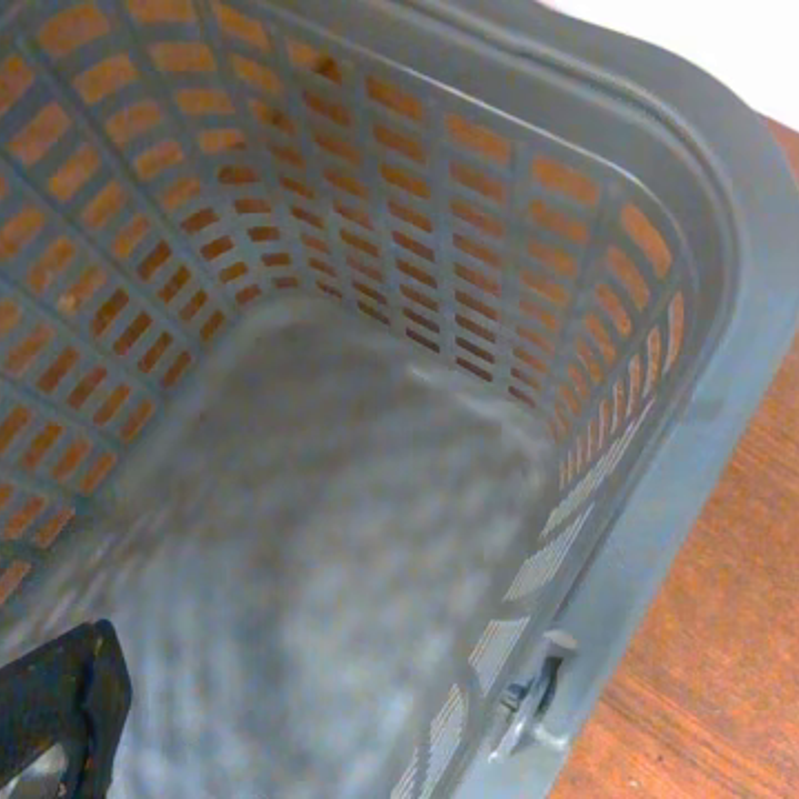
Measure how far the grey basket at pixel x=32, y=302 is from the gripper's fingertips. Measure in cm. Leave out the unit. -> 31.3
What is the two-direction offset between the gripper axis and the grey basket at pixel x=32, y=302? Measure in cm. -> left: 20.4 and down: 2.9
